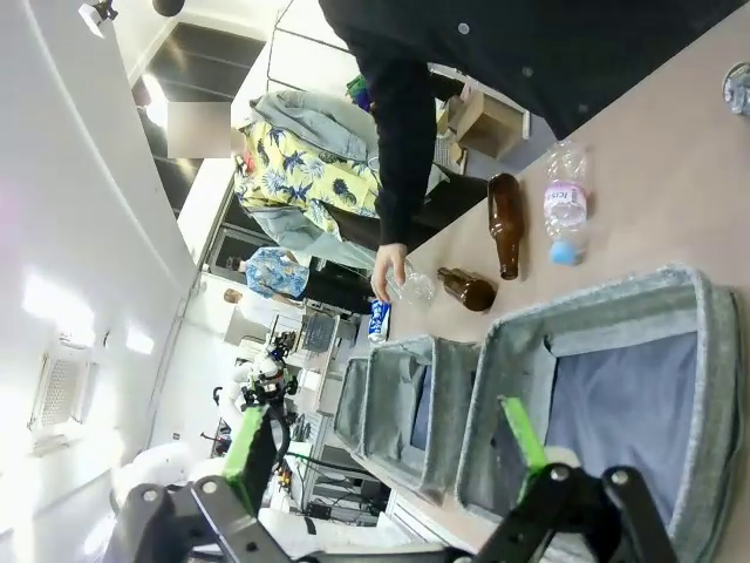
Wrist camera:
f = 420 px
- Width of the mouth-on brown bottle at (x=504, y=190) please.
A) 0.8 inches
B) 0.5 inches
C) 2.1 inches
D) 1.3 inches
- C
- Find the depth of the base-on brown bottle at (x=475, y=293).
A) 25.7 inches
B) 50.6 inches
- A
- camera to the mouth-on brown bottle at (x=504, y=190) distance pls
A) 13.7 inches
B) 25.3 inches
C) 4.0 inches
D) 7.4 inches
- B
